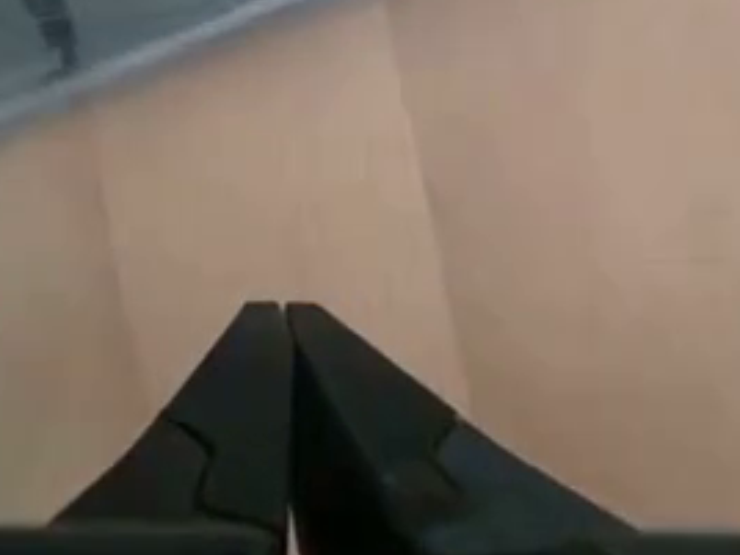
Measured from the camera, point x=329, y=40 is 13.0 centimetres away.
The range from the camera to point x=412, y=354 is 13.3 centimetres.
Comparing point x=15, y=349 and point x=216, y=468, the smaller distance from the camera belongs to point x=216, y=468.
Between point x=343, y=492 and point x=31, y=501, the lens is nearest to point x=343, y=492.
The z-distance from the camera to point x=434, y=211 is 13.2 centimetres.
